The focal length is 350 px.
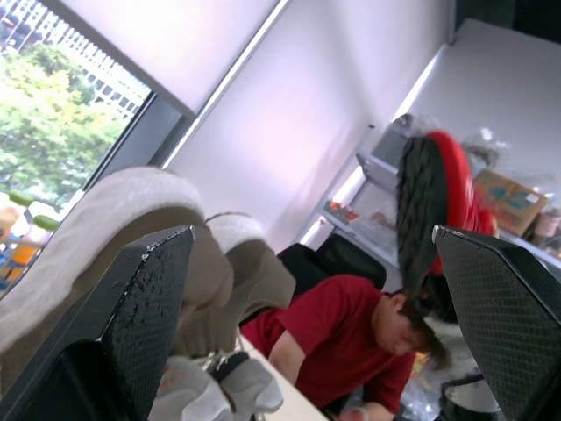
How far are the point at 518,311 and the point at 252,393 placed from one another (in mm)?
270

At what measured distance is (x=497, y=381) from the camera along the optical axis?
7.4 cm

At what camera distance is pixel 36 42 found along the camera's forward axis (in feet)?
2.925

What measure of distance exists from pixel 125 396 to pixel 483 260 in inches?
3.18

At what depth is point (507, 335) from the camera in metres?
0.071

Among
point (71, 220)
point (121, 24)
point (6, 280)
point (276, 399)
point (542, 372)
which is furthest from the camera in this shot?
point (121, 24)

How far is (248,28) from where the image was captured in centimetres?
119.2

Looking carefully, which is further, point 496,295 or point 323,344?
point 323,344

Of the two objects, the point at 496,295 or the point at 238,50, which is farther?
the point at 238,50

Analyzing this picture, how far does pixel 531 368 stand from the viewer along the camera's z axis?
64 mm

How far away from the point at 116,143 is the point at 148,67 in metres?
0.289

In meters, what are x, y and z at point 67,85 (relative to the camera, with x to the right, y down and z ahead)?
(-0.629, -0.357, 0.991)

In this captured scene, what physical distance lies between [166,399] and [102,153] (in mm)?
1130

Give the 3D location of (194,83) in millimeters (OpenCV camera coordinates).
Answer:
(-298, -414, 1144)

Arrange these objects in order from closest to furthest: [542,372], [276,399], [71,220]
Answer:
[542,372]
[71,220]
[276,399]

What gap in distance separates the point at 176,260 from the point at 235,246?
21.8 cm

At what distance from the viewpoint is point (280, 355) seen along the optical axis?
91.9 cm

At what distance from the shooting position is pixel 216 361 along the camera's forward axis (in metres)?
0.298

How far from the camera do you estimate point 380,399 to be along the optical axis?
3.713 ft

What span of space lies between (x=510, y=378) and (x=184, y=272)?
0.081 m

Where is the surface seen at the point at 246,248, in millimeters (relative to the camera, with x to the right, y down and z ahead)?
(-33, 35, 309)

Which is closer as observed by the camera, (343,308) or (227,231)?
(227,231)

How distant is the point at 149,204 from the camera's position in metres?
0.205
